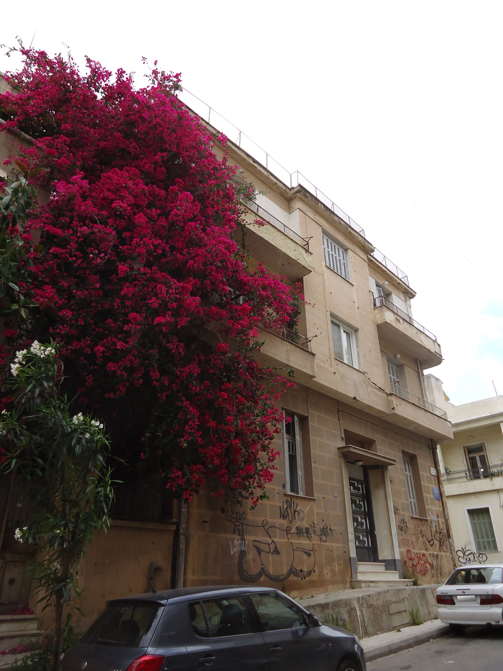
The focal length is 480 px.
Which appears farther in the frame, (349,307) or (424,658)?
(349,307)

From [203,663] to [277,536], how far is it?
6117 millimetres

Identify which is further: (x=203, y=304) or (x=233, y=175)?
(x=233, y=175)

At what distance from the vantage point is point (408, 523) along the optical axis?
554 inches

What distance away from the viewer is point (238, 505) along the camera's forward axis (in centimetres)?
932

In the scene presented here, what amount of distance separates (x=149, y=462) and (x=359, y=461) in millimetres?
7563

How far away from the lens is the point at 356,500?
13188mm

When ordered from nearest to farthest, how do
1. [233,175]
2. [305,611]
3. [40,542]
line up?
[305,611], [40,542], [233,175]

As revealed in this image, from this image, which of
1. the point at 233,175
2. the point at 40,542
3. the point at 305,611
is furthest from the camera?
the point at 233,175

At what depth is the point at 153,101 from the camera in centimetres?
898

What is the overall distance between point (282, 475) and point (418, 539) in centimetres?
637

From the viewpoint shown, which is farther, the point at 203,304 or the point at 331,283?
the point at 331,283

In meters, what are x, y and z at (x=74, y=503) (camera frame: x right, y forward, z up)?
(-1.90, 5.18, -1.81)

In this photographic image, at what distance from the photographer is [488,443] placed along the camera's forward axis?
23172 mm

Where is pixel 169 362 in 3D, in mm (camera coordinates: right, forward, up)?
(-1267, 7406, -410)

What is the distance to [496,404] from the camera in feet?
76.5

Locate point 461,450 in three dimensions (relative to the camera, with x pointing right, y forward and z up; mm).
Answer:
(10463, 24047, -5733)

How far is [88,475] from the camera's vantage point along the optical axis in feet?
17.1

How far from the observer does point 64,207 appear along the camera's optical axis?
761 cm

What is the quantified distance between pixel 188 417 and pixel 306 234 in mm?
8886

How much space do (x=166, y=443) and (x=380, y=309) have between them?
10755 millimetres

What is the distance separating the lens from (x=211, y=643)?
4.23m

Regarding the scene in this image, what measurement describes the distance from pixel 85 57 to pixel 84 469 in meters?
7.88
